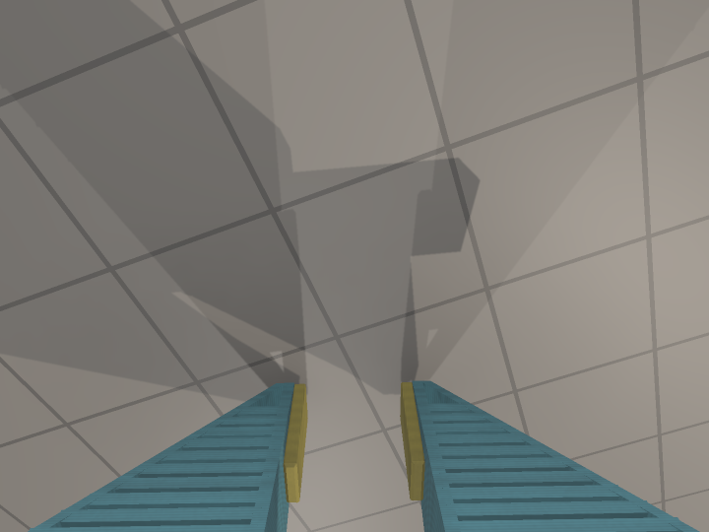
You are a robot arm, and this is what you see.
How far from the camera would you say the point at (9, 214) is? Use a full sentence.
The distance between the camera and the point at (9, 214) comes out to 9.0 cm.
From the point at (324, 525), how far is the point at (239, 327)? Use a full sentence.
The direct distance between the point at (324, 525) and the point at (239, 327) works out to 7.0 cm.
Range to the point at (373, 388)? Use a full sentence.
The distance from the camera to the point at (373, 388) is 11.9 cm.
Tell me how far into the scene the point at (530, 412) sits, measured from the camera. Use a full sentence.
From the lens, the point at (530, 412) is about 12.7 cm away.
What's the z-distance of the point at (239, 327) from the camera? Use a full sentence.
The estimated depth of the point at (239, 327) from the camera is 10.7 cm.
